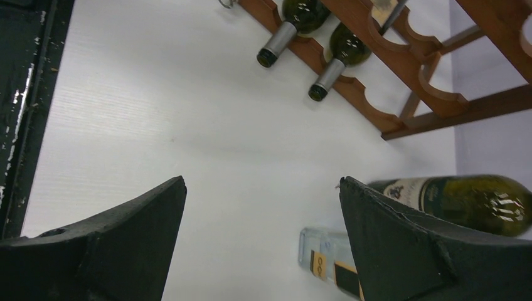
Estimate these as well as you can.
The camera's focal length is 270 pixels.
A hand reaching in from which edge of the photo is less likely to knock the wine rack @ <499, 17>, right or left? left
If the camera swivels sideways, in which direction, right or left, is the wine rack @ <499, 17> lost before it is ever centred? left
